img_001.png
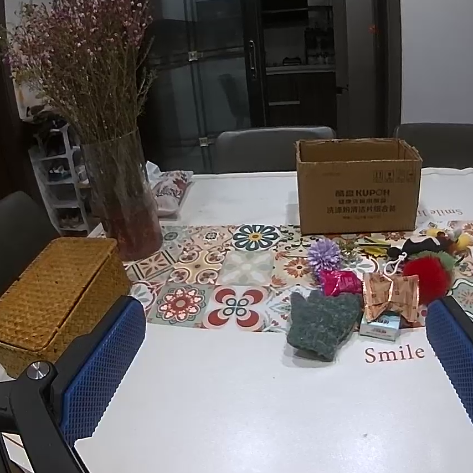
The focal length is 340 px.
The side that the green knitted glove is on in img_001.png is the right.
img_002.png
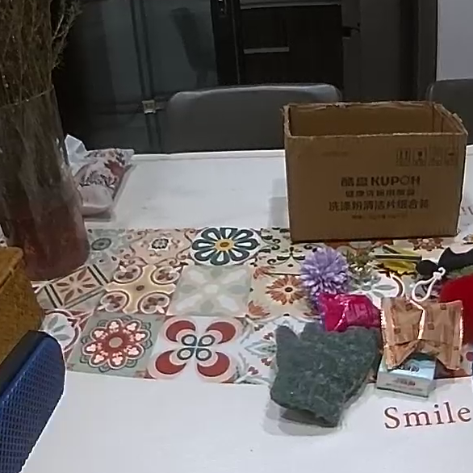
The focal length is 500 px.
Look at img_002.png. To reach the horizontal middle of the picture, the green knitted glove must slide left.
